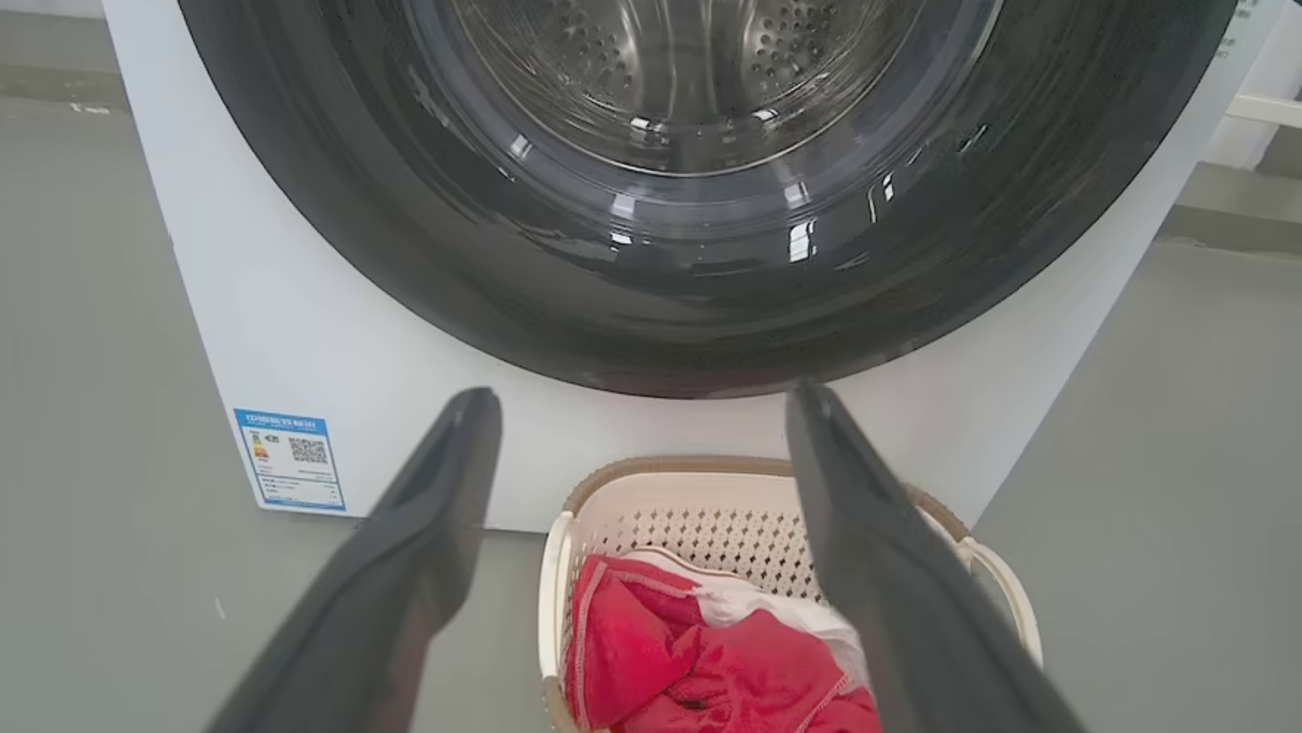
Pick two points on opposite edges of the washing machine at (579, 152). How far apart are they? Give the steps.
True size ~ 59.8 cm
Endpoints: (146, 152), (1199, 152)
Size in the image = 1199 - 146 = 1053 px
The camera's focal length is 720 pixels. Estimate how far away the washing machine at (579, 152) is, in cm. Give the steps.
Depth = focal length * true size / size in the image = 720 * 59.8 / 1053 = 40.9 cm
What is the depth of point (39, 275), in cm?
84.4
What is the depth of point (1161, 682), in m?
0.601
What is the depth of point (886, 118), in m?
0.414
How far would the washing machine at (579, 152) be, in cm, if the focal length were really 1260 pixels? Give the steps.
Depth = focal length * true size / size in the image = 1260 * 59.8 / 1053 = 71.6 cm
